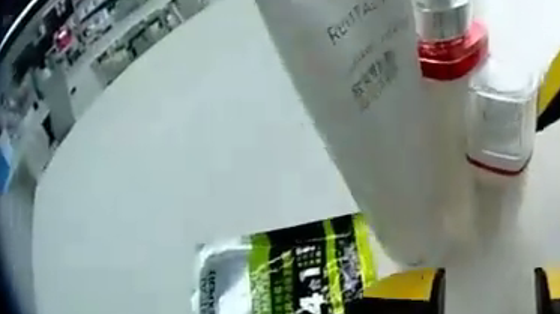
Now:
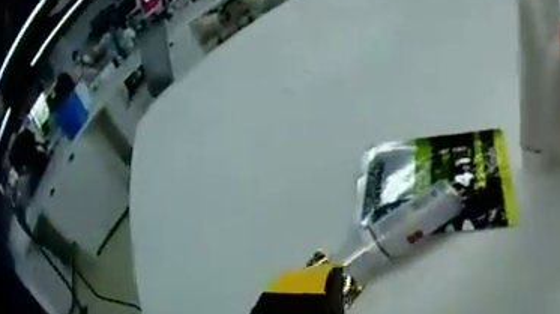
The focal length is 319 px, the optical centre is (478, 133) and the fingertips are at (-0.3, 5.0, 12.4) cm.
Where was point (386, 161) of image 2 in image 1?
[217, 270]
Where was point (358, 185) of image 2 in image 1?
[192, 305]
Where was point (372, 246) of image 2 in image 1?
out of view
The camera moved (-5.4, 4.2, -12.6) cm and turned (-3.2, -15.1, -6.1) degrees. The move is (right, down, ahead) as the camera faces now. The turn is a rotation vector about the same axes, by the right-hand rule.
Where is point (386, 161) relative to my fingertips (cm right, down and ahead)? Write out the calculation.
Match in image 1: (217, 270)
Lens distortion: too large to triangulate
Depth ≈ 34.1 cm
Right of the camera ≈ -10.2 cm
Down from the camera ≈ 3.1 cm
From the fingertips = (right, down, depth) - fingertips = (-10.2, 3.1, 34.1) - (-0.3, 5.0, 12.4) = (-9.9, -1.9, 21.7) cm
Between the fingers? no
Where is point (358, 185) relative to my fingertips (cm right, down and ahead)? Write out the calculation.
Match in image 1: (192, 305)
Lens distortion: too large to triangulate
Depth ≈ 32.1 cm
Right of the camera ≈ -13.0 cm
Down from the camera ≈ 5.6 cm
From the fingertips = (right, down, depth) - fingertips = (-13.0, 5.6, 32.1) - (-0.3, 5.0, 12.4) = (-12.7, 0.6, 19.7) cm
Between the fingers? no
